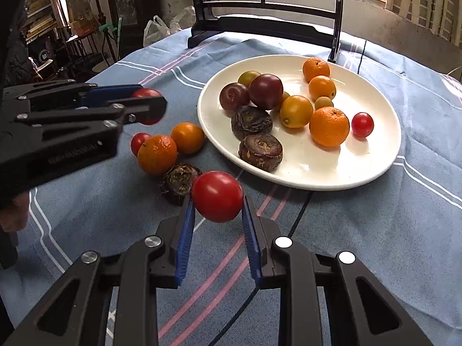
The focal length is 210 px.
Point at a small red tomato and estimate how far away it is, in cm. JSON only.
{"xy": [362, 122], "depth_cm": 20.1}
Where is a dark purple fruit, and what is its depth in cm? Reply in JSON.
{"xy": [266, 88], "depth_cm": 21.7}
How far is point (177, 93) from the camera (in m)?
0.327
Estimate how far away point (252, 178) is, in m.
0.206
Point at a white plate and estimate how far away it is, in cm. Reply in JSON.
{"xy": [352, 164], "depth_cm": 18.9}
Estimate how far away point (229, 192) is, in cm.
11.1
